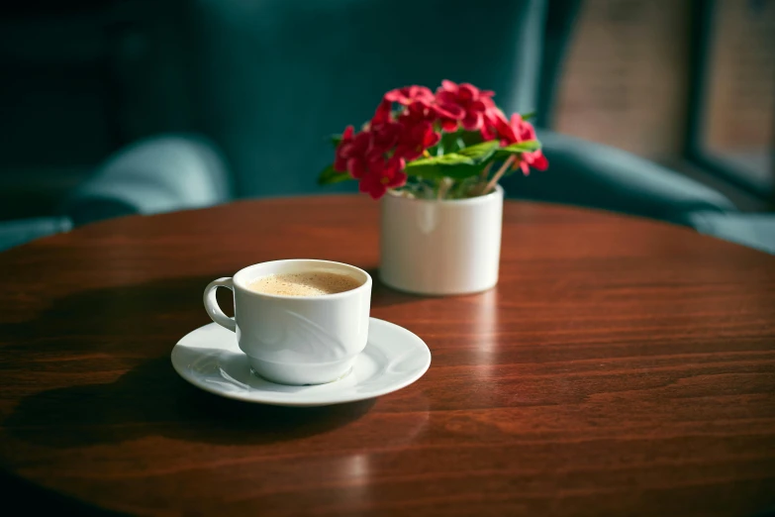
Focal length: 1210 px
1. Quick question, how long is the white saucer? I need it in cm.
approx. 15.1 cm
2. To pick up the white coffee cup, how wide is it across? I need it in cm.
approx. 9.3 cm
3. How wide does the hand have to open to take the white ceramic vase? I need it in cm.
approx. 8.8 cm
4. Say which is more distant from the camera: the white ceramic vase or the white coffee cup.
the white ceramic vase
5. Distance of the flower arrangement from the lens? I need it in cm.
approx. 89.0 cm
